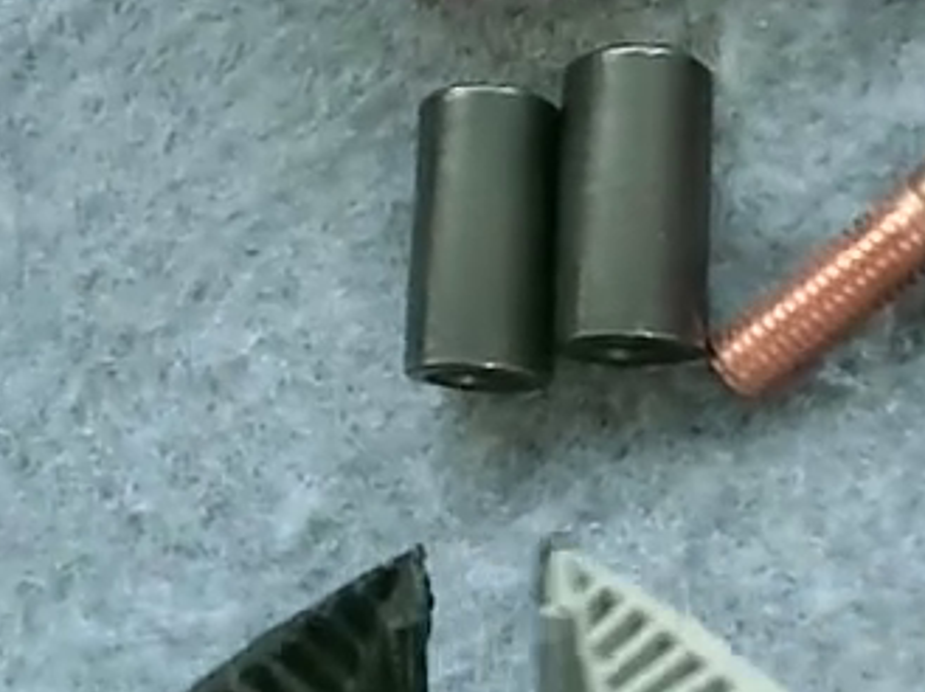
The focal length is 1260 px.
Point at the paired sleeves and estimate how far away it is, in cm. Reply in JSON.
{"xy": [636, 234], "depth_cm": 14.1}
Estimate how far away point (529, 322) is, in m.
0.15
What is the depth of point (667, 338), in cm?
14.0
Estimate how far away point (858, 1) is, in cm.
15.2
